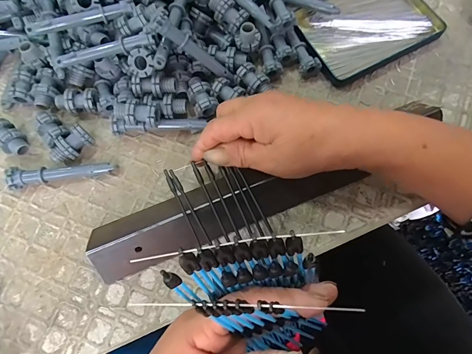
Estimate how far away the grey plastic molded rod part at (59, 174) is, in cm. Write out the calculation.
Edge pixels: (5, 176), (112, 171)
Physical span ≈ 9.8 cm
Span in pixels = √((112 - 5)² + (176 - 171)²) = 107 px
Focal length ≈ 320 px
Depth = focal length · physical span / span in pixels = 320 · 9.8 / 107 = 29.3 cm
